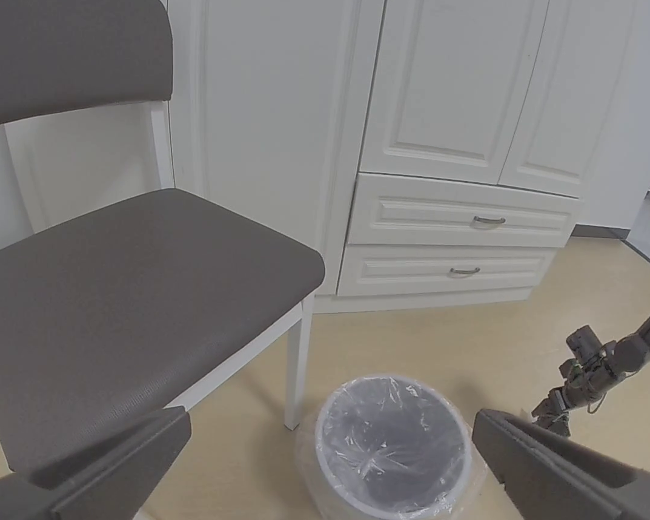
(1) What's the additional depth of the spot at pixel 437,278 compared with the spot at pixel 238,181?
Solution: 27.3cm
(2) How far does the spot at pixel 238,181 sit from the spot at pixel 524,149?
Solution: 72.9cm
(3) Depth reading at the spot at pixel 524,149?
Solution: 72.1cm
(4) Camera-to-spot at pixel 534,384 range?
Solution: 77.3cm
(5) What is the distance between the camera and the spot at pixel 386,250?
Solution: 83.3cm
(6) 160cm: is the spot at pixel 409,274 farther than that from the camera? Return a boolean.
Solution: false
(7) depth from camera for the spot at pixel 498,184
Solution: 76.8cm
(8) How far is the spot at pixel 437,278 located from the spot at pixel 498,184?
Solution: 32.8cm
